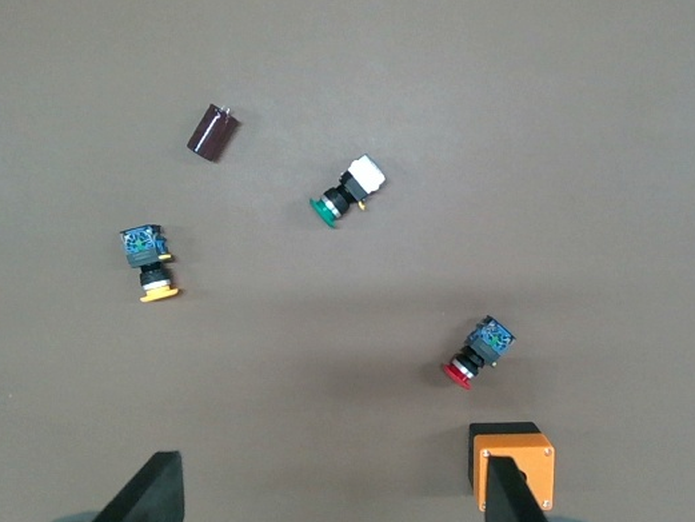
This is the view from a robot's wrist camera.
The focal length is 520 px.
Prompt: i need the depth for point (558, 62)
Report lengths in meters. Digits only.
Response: 0.529

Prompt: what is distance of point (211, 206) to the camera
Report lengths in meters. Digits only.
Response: 0.566

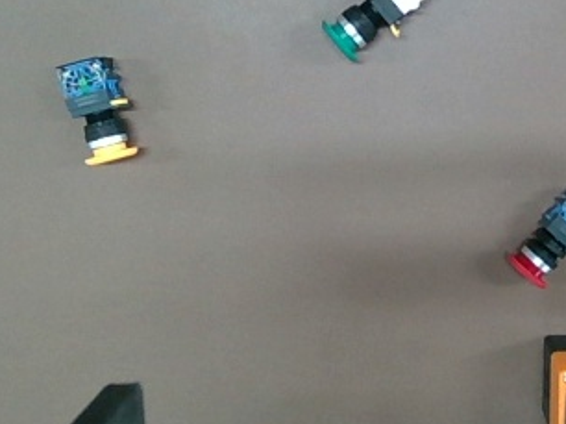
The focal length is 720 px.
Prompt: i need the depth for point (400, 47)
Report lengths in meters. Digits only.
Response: 0.533

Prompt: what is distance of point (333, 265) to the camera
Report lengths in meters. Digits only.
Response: 0.586

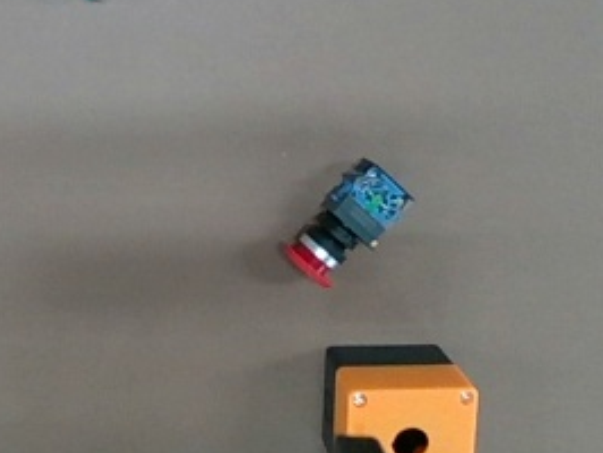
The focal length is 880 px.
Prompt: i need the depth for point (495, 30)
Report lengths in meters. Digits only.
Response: 0.556

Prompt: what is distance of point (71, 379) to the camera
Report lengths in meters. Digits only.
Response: 0.570

